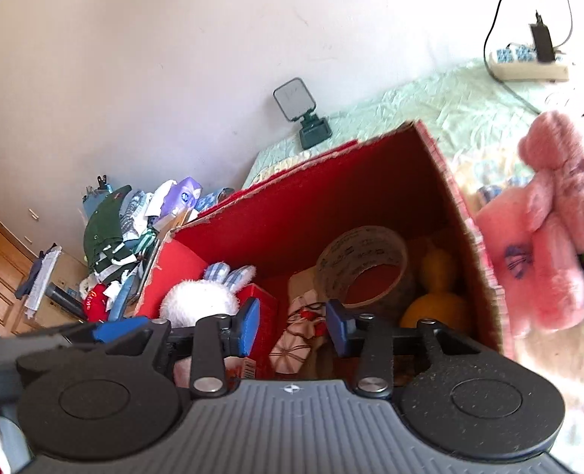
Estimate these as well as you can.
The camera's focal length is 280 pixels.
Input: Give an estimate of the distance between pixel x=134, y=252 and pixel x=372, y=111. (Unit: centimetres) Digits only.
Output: 69.2
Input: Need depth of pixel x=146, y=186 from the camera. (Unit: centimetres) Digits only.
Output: 84.6
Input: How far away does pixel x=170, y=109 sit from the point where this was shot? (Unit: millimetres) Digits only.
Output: 627
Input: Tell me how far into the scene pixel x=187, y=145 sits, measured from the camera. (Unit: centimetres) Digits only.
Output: 71.0
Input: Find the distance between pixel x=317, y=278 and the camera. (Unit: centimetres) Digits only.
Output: 24.2
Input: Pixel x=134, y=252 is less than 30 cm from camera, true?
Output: No
